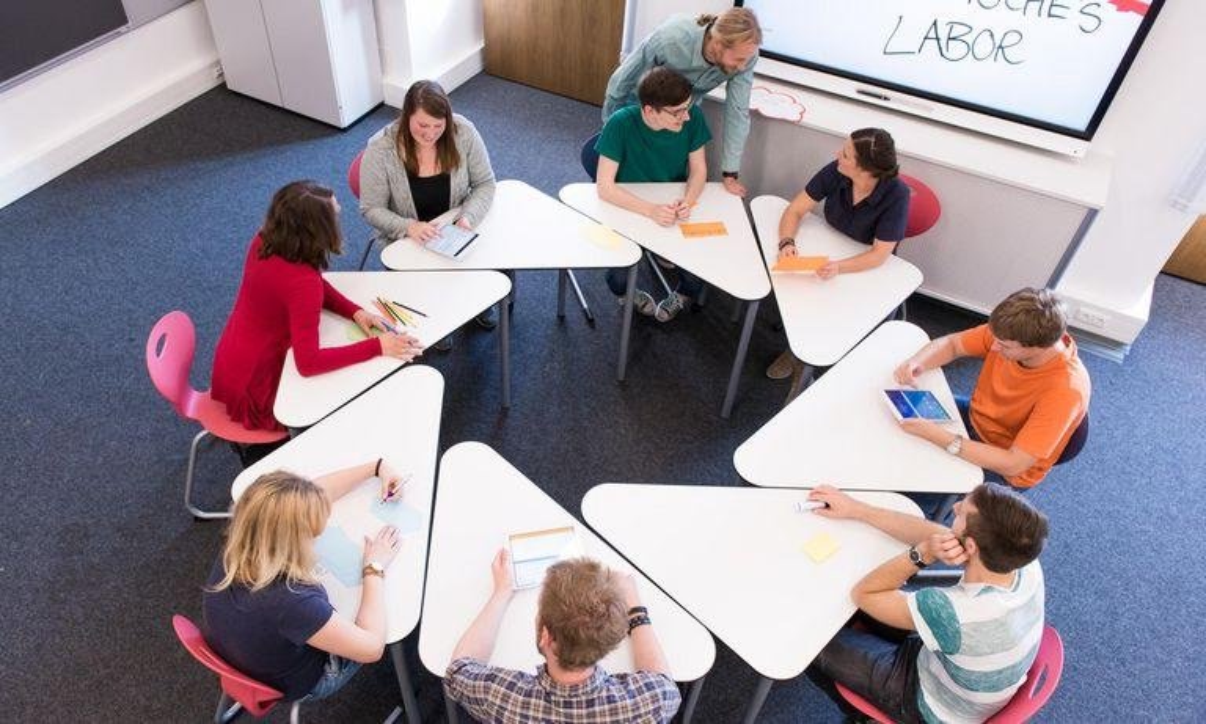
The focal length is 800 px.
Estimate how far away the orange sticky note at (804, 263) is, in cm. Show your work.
Opposite edges: (774, 263), (828, 264)
Real size ~ 20.6 cm
Apparent size = sqrt((828 - 774)**2 + (264 - 263)**2) = 54 px
Depth = focal length * real size / apparent size = 800 * 20.6 / 54 = 305.2 cm
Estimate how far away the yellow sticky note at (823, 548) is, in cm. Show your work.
Opposite edges: (808, 558), (833, 537)
Real size ~ 8.9 cm
Apparent size = sqrt((833 - 808)**2 + (558 - 537)**2) = 33 px
Depth = focal length * real size / apparent size = 800 * 8.9 / 33 = 215.8 cm
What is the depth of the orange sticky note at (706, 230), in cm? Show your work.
Opposite edges: (680, 230), (727, 229)
Real size ~ 19.1 cm
Apparent size = sqrt((727 - 680)**2 + (230 - 229)**2) = 47 px
Depth = focal length * real size / apparent size = 800 * 19.1 / 47 = 325.1 cm
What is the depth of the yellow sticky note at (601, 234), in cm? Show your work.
Opposite edges: (585, 227), (620, 245)
Real size ~ 15.7 cm
Apparent size = sqrt((620 - 585)**2 + (245 - 227)**2) = 39 px
Depth = focal length * real size / apparent size = 800 * 15.7 / 39 = 322.1 cm
